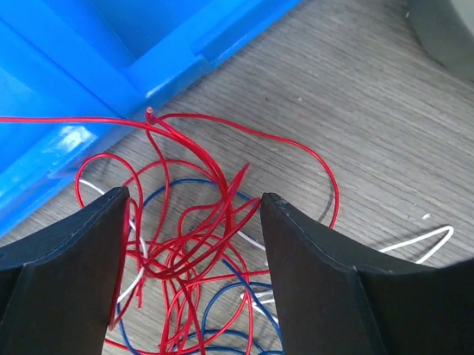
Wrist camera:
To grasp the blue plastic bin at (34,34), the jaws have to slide left.
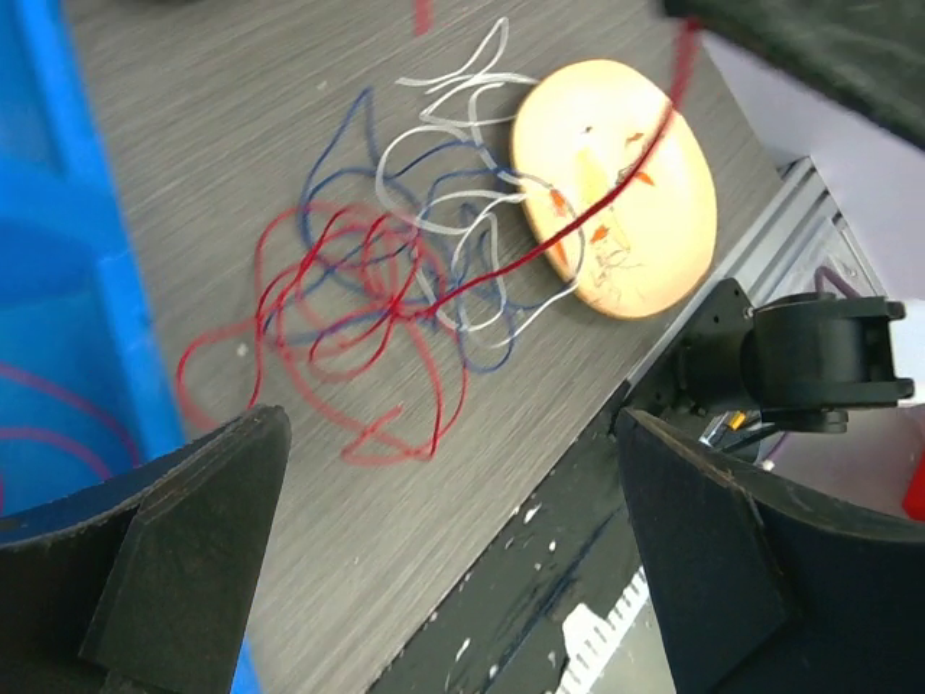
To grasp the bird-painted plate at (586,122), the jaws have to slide right.
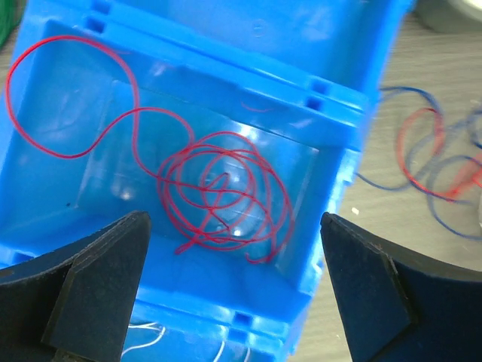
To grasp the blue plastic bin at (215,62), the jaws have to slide left.
